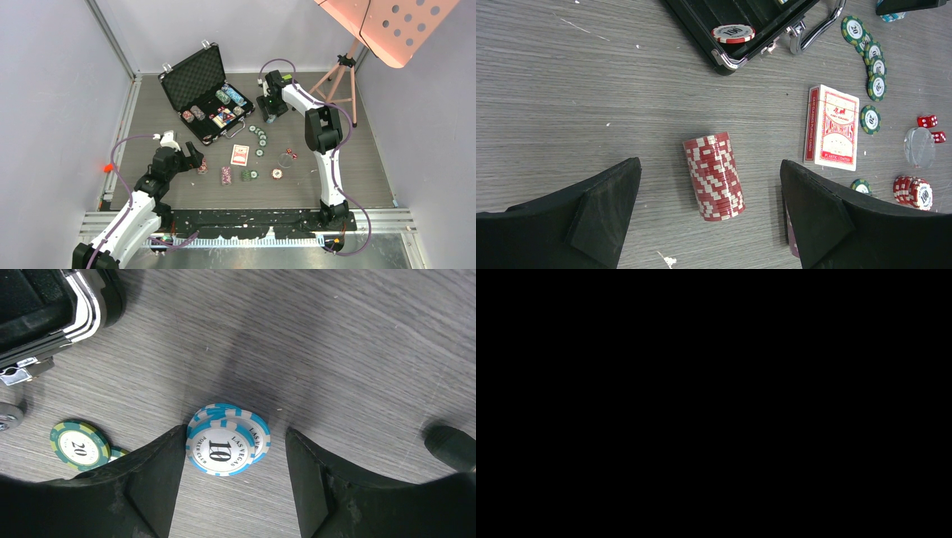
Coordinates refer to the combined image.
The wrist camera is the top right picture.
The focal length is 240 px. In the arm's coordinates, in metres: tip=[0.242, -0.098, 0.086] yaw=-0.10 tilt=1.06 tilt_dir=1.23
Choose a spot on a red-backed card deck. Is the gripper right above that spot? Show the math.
Red-backed card deck: at (835, 127)
Where the gripper would land: (676, 166)
Offset right in the picture ≈ 0.179 m
Offset up in the picture ≈ 0.045 m
Picture right, in the arm's axes = (cos(yaw), sin(yaw)) = (cos(-0.10), sin(-0.10)) = (0.995, -0.100)
Picture up, in the arm's axes = (-sin(yaw), cos(yaw)) = (0.100, 0.995)
Move = offset right · picture right + offset up · picture up = 0.179 · (0.995, -0.100) + 0.045 · (0.100, 0.995) = (0.183, 0.027) m
Goal = tip + move = (0.242, -0.098) + (0.183, 0.027) = (0.425, -0.071) m
Length of the move = √(0.183² + 0.027²) = 0.185 m
Lined up (within 0.02 m)? 0.185 ≥ 0.02, so no
